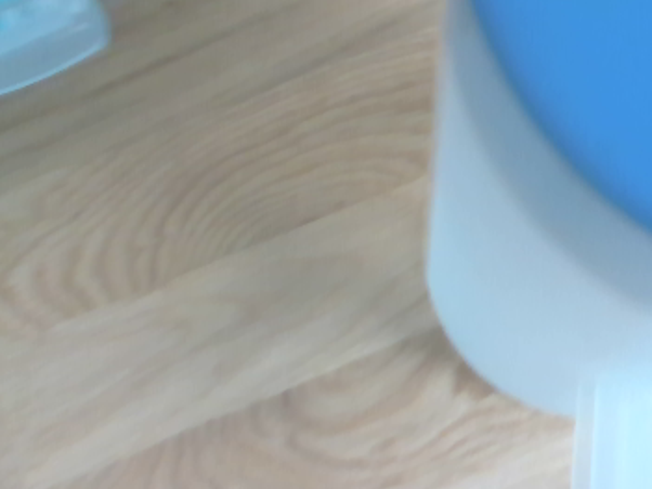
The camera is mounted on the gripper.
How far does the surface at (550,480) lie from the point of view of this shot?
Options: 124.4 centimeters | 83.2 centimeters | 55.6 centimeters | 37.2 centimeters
37.2 centimeters
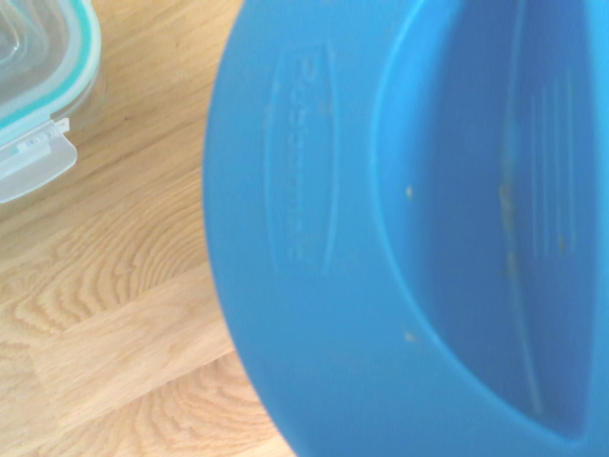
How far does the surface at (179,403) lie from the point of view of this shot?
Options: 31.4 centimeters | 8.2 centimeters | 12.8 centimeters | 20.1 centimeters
31.4 centimeters
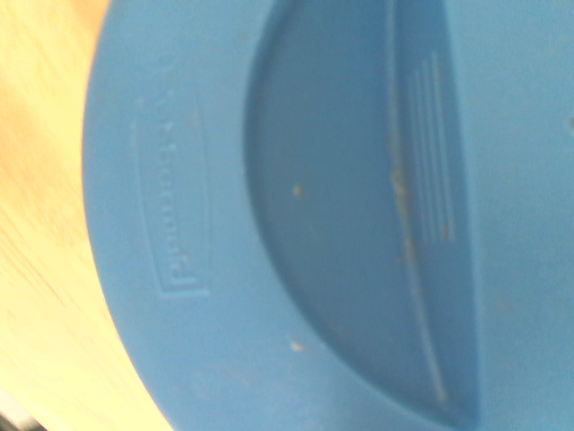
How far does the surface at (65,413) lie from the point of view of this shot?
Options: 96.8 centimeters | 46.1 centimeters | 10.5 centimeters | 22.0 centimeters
46.1 centimeters
